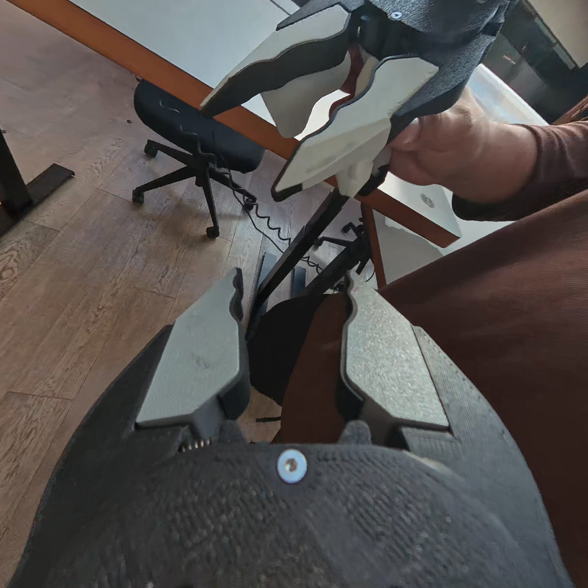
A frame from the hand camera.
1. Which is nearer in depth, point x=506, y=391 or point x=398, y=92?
point x=398, y=92
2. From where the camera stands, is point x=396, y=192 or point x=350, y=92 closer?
point x=350, y=92
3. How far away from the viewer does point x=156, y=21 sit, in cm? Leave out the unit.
29.5
